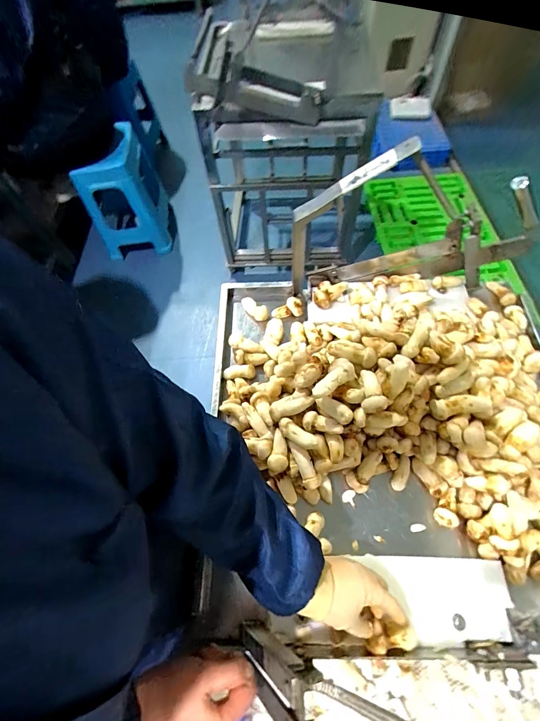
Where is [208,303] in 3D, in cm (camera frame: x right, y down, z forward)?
(-29.8, -27.8, 158.9)

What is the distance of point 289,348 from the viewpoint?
1.945 ft

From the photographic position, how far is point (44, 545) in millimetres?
159

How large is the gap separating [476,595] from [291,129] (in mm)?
1205

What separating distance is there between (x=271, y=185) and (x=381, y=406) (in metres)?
1.41

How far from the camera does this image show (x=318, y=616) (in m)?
0.36

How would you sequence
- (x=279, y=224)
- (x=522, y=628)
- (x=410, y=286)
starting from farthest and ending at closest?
(x=279, y=224), (x=410, y=286), (x=522, y=628)

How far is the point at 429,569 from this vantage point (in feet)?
1.47

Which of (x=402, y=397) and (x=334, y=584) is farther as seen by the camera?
(x=402, y=397)

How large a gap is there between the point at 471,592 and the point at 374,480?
0.18 m

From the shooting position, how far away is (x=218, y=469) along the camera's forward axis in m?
0.32

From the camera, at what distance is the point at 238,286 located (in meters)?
0.70

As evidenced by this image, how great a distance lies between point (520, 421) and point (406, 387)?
0.549 feet

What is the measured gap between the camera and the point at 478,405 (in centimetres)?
46.5

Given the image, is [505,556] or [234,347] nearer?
[505,556]

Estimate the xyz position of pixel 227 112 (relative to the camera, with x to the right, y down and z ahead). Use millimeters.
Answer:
(-123, -710, 935)

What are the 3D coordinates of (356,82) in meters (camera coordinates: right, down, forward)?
(0.293, -0.941, 1.108)

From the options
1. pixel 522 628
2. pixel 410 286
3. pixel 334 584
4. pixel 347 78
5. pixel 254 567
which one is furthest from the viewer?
pixel 347 78

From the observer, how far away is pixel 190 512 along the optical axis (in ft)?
1.01

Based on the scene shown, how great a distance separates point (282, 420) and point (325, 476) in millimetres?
111

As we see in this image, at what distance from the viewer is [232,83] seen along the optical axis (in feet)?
2.84

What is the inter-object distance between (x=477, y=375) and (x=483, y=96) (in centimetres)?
196.6
